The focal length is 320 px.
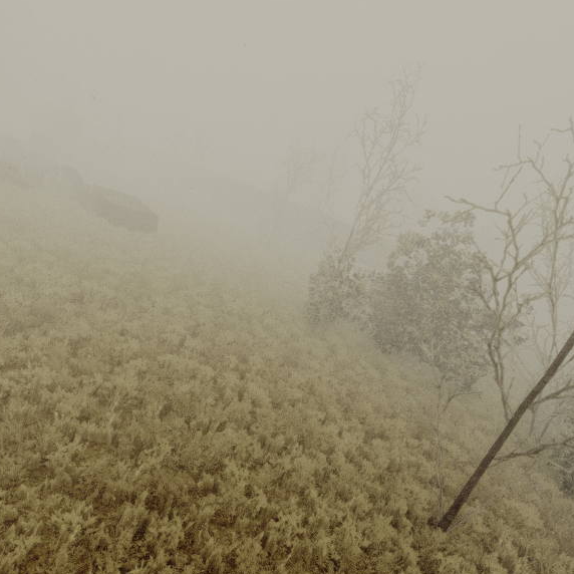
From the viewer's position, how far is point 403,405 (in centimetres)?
1058

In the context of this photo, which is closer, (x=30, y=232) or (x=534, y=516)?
(x=534, y=516)

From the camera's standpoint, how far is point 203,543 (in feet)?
16.4

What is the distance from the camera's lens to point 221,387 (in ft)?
27.9

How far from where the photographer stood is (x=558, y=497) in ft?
30.5

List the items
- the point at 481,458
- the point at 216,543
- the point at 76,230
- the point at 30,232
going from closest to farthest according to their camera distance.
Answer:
1. the point at 216,543
2. the point at 481,458
3. the point at 30,232
4. the point at 76,230

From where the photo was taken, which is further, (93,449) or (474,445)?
(474,445)

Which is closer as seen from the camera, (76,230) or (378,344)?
(378,344)

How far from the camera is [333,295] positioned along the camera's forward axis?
13991mm

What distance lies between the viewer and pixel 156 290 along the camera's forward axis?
12583mm

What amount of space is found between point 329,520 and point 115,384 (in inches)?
205

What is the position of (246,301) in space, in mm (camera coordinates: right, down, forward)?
(-1846, 641, 14853)

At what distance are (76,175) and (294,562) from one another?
26.0 m

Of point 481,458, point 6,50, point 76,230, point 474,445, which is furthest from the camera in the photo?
point 6,50

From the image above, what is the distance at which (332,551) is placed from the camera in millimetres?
5236

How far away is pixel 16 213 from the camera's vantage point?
47.7 ft

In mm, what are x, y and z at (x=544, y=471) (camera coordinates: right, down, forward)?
(8125, 5782, 10185)

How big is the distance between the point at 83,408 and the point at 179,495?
8.36ft

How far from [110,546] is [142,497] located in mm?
951

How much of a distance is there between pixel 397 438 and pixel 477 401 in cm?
648
